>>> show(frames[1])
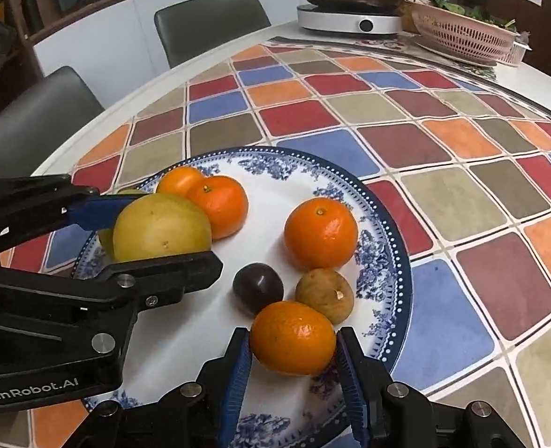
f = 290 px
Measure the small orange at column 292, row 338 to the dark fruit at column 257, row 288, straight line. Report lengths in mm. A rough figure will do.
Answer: 38 mm
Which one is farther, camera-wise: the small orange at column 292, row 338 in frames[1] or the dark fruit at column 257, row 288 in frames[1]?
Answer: the dark fruit
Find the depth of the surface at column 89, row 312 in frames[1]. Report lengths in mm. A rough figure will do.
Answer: 74 mm
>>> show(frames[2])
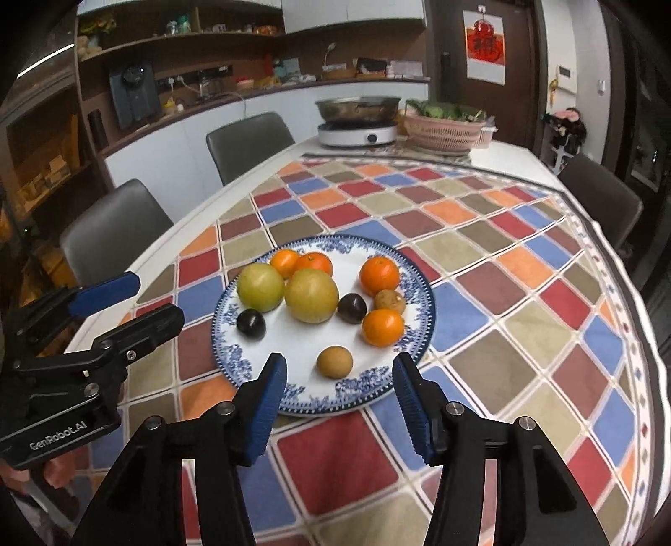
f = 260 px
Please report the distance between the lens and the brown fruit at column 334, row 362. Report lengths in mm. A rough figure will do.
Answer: 187 mm
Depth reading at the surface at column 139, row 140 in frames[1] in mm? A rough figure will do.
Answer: 302 mm
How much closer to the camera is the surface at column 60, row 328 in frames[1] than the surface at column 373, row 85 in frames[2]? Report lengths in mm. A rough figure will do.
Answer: 1314 mm
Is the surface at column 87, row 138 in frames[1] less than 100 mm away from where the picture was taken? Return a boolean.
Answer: false
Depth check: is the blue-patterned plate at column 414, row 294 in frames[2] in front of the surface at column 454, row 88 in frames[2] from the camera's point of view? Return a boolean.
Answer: true
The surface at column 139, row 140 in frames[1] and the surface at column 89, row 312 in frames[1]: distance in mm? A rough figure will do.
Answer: 279 mm
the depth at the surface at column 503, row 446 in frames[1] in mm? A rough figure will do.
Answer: 38 mm
